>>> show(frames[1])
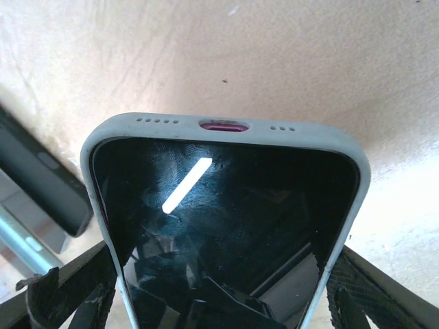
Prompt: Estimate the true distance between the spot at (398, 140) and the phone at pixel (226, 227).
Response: 0.071 m

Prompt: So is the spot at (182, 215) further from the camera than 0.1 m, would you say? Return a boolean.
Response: false

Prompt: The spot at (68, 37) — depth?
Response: 0.151 m

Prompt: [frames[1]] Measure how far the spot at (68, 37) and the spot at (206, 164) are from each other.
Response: 0.134 m

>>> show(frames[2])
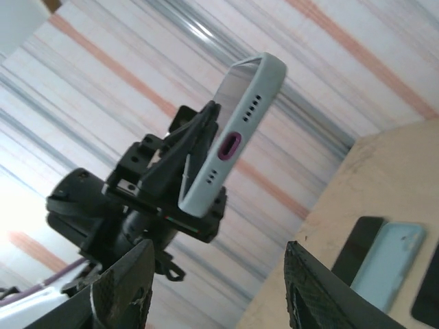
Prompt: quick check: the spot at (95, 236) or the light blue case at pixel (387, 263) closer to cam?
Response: the spot at (95, 236)

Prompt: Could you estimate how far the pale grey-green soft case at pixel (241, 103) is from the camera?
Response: 0.099 m

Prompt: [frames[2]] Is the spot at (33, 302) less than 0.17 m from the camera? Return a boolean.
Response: false

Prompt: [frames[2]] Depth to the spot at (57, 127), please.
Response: 0.749 m

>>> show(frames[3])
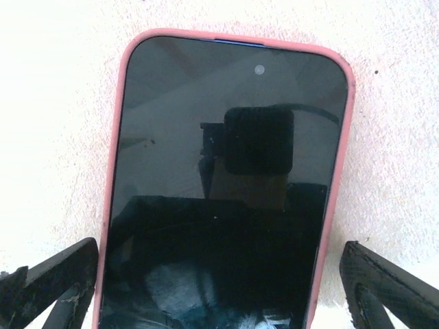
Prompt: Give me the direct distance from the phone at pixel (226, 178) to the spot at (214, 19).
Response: 0.055 m

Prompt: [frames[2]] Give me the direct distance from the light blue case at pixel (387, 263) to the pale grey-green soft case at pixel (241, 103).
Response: 0.452 m

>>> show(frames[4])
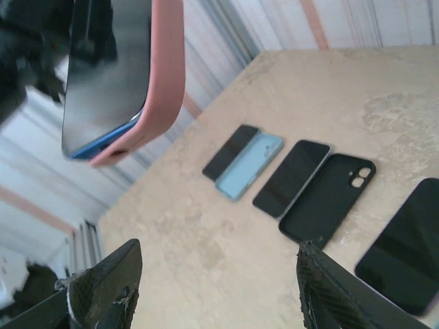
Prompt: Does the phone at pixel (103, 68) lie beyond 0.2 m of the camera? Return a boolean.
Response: false

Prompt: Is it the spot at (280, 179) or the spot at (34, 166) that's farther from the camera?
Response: the spot at (34, 166)

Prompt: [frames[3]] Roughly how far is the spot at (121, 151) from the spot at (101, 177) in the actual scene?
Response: 0.019 m

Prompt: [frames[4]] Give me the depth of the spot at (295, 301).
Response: 0.321 m

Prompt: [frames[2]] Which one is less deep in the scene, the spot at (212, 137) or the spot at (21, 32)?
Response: the spot at (212, 137)

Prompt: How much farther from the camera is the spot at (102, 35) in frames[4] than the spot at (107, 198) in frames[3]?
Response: 0.022 m

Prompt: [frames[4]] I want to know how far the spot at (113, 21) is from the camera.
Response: 0.105 m

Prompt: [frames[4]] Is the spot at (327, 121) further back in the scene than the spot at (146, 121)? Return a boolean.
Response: true

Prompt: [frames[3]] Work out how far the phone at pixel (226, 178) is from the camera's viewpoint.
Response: 0.086 m

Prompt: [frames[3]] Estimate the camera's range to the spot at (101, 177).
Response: 0.099 m

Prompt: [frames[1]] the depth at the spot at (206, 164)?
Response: 0.072 m

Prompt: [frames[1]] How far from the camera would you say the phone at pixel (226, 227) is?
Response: 0.082 m

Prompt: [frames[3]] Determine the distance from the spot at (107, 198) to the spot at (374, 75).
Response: 0.099 m

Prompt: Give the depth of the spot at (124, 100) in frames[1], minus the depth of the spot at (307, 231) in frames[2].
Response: -0.551 m

